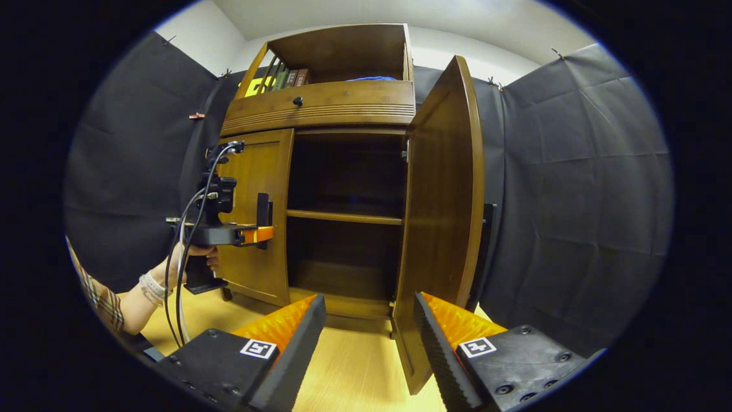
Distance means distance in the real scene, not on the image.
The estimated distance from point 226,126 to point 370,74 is 71.9 centimeters.
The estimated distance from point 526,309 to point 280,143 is 123.6 centimeters.
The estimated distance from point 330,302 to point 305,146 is 55.1 centimeters.
